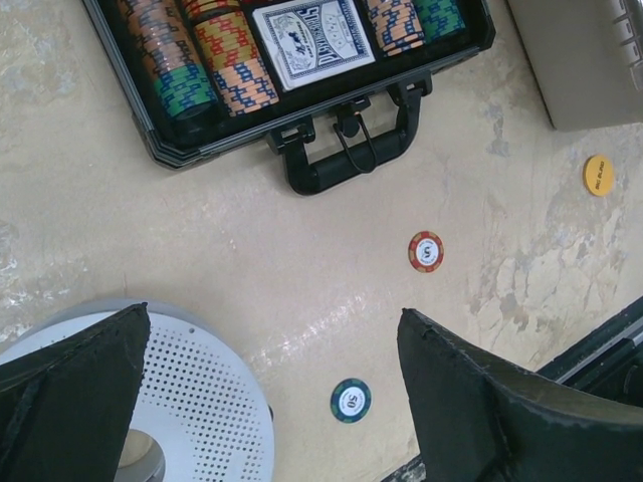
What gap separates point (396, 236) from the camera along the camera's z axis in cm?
41.3

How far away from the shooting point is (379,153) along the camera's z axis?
0.38 m

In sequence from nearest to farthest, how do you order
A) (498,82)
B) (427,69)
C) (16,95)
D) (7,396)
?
(7,396)
(16,95)
(427,69)
(498,82)

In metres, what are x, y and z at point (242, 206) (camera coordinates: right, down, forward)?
(-0.065, -0.028, 0.351)

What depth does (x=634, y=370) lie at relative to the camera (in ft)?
1.73

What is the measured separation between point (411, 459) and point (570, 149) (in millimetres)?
386

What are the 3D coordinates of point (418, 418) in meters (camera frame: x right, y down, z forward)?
(0.027, 0.051, 0.124)

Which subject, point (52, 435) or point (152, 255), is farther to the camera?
point (152, 255)

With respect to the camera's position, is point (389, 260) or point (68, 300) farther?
point (389, 260)

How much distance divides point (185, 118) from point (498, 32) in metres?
0.35

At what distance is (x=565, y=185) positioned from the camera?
508 mm

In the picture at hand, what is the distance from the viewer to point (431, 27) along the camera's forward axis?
0.38 metres

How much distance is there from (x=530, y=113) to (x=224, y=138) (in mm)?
356

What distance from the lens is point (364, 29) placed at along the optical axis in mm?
370

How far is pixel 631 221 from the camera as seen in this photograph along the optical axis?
55.6cm

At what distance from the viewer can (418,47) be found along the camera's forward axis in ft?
1.23

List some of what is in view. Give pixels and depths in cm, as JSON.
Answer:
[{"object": "green chip", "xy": [350, 400], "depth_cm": 38.9}, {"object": "red chip", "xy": [426, 252], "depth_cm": 42.4}, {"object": "blue-and-white deck", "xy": [313, 40], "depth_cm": 34.8}]

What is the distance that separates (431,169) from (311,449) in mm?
284
